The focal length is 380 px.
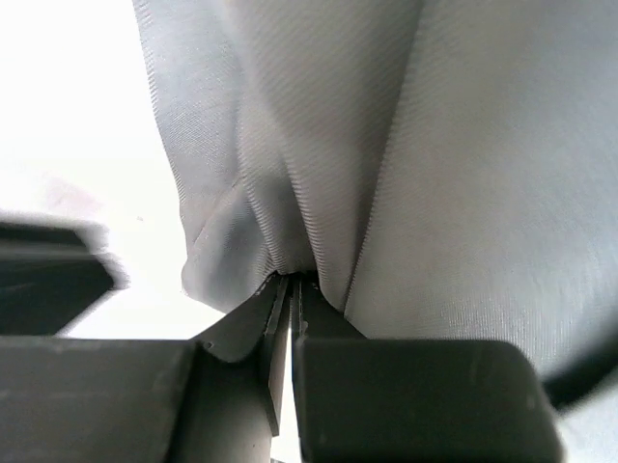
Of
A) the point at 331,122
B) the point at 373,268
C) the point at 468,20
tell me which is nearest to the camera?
the point at 468,20

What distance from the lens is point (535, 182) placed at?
9.2cm

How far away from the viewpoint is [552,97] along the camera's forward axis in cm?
7.9

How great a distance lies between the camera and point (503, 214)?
0.328 ft

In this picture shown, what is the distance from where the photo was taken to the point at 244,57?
10.0cm

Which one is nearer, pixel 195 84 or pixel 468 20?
pixel 468 20

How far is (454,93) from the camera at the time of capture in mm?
85

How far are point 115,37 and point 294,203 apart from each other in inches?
2.81

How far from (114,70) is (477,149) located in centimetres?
10.7

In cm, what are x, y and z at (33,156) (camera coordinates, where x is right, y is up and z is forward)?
(-10.3, 3.0, 14.0)

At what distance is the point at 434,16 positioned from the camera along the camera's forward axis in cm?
7.7

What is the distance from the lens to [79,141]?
132 mm

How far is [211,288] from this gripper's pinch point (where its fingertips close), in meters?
0.04

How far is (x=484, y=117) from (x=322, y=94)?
3.9cm

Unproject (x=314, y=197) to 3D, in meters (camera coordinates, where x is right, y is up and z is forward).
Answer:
(0.002, 0.012, 0.115)

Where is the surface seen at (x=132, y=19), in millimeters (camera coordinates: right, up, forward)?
(-50, 62, 106)

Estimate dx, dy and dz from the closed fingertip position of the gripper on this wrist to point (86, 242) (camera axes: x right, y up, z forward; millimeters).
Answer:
(-91, 14, 14)

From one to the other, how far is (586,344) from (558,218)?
48 mm

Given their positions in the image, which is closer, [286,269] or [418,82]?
[418,82]

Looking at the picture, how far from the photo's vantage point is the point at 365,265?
0.12 meters

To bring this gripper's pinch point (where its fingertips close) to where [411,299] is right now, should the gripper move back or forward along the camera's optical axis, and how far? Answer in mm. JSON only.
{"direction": "back", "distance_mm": 23}

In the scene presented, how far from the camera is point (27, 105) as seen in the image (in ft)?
0.41

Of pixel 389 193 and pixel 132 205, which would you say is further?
pixel 132 205

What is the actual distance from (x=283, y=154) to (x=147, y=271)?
0.10 meters

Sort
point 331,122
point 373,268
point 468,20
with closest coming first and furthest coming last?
point 468,20
point 331,122
point 373,268

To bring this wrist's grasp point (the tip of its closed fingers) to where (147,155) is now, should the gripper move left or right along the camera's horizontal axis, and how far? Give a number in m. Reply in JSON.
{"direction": "left", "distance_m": 0.051}
